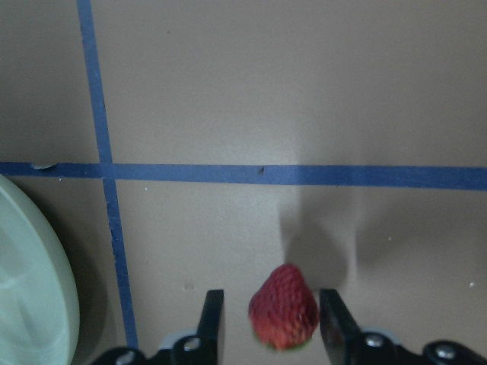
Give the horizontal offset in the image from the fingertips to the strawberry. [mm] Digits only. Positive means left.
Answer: -5
